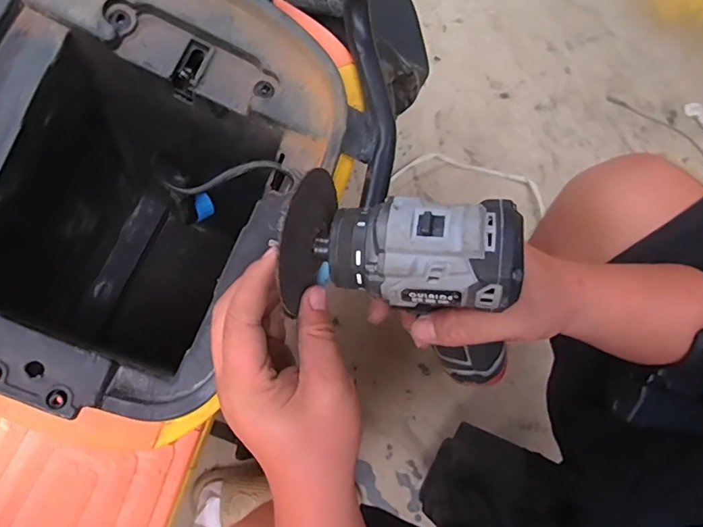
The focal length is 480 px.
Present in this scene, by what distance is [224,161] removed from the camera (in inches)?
17.24

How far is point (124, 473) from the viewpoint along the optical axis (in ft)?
1.955

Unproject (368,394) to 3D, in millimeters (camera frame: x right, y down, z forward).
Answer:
(30, 236, 865)

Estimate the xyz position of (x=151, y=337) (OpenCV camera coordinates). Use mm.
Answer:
(-276, 102, 655)

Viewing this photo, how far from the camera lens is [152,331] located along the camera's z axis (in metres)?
0.654

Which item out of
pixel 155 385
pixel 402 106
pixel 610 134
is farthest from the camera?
pixel 610 134

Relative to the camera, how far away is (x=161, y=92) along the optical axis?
0.356 meters

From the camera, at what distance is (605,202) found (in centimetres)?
44.2

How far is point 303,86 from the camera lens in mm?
341

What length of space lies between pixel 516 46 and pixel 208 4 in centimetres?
91.5

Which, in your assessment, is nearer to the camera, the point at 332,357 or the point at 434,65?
the point at 332,357

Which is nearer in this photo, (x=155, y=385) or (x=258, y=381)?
(x=258, y=381)

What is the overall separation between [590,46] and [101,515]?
4.145 feet

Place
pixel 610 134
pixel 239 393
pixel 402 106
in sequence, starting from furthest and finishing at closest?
1. pixel 610 134
2. pixel 402 106
3. pixel 239 393

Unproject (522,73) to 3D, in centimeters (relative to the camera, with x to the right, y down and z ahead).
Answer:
(37.0, -41.3, 105.5)

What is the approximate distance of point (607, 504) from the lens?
448mm

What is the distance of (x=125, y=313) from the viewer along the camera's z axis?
24.80 inches

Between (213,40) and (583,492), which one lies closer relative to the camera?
(213,40)

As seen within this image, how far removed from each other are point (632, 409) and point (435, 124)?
765mm

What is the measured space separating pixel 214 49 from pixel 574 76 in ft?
3.159

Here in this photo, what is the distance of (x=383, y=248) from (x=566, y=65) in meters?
1.030

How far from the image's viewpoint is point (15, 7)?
12.37 inches

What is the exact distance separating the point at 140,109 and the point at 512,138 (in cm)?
80.0
